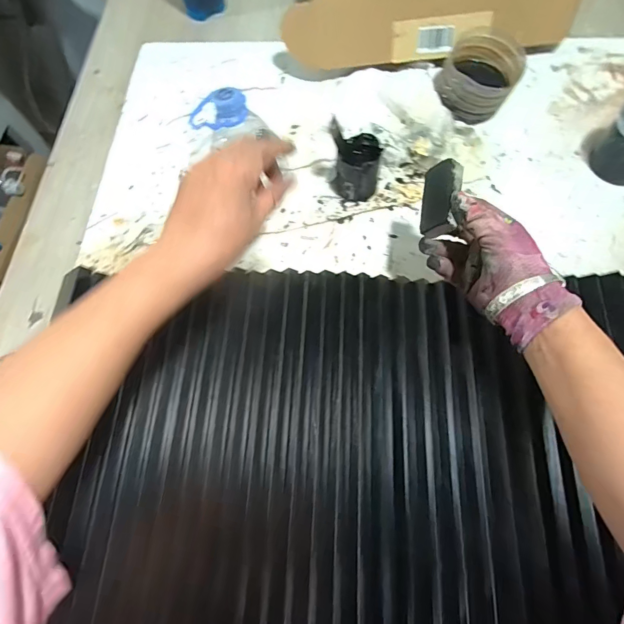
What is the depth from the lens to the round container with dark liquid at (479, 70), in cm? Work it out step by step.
Opposite edges: (511, 38), (454, 118)
Actual size across the view ≈ 13.8 cm
Size in the image = √((511 - 454)² + (118 - 38)²) = 98 px
Focal length ≈ 380 px
Distance from the camera = focal length × actual size / size in the image = 380 × 13.8 / 98 = 53.5 cm
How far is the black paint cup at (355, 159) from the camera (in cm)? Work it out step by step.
Opposite edges: (334, 116), (341, 198)
Actual size across the view ≈ 10.1 cm
Size in the image = √((341 - 334)² + (198 - 116)²) = 82 px
Distance from the camera = focal length × actual size / size in the image = 380 × 10.1 / 82 = 46.8 cm
